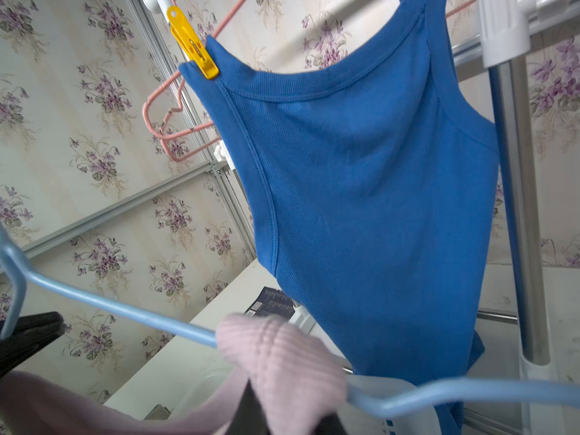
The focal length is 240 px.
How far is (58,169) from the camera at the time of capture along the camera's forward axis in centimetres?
61.4

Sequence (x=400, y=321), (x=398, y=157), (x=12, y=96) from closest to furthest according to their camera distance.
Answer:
1. (x=398, y=157)
2. (x=400, y=321)
3. (x=12, y=96)

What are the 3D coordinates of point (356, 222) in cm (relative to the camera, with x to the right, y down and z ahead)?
(7.6, 0.6, 28.0)

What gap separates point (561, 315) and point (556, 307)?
0.055 feet

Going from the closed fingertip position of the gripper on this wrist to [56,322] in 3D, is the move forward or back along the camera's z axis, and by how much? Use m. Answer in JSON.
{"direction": "forward", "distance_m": 0.053}

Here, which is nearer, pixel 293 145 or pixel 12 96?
pixel 293 145

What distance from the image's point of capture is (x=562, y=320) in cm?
37.0

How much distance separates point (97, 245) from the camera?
0.665 metres

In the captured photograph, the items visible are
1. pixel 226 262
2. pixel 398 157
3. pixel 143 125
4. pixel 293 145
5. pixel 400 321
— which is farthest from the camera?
pixel 226 262

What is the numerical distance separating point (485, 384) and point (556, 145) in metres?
0.526

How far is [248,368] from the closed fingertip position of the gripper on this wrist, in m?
0.024

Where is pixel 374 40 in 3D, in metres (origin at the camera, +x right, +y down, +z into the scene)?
(0.084, -0.164, 0.245)

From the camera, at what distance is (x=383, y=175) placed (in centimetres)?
28.1

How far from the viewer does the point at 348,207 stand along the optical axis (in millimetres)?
279

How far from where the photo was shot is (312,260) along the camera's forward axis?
0.262m

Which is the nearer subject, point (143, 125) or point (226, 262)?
point (143, 125)

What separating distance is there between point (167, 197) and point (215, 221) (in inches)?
7.67

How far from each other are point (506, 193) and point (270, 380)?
0.268 metres

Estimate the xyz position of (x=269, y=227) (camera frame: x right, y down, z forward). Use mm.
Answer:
(-20, 9, 241)

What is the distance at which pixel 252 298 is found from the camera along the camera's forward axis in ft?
2.418

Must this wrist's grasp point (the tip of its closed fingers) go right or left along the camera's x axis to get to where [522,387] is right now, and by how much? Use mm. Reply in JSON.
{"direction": "right", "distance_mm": 80}

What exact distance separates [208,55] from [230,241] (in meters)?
0.828

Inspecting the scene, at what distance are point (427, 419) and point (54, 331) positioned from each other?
31.5 centimetres

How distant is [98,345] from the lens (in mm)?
652

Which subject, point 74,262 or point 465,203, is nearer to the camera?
point 465,203

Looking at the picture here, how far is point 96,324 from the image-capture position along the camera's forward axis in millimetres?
653

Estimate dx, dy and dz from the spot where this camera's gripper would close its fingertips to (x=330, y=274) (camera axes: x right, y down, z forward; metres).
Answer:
(0.046, 0.008, 0.177)
